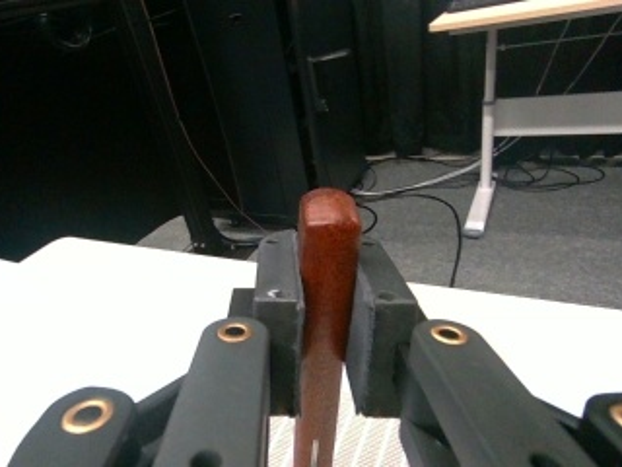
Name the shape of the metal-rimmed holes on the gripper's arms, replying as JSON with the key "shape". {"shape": "round"}
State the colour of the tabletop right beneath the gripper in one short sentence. The tabletop is white.
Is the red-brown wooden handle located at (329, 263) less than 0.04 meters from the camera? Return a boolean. false
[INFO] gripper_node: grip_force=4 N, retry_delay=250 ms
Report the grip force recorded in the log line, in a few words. 4 N
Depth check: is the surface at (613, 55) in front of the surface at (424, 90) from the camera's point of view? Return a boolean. true
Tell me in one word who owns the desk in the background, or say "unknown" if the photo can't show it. Unknown
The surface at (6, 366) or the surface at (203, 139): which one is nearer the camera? the surface at (6, 366)
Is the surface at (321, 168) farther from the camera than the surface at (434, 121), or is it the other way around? the surface at (434, 121)
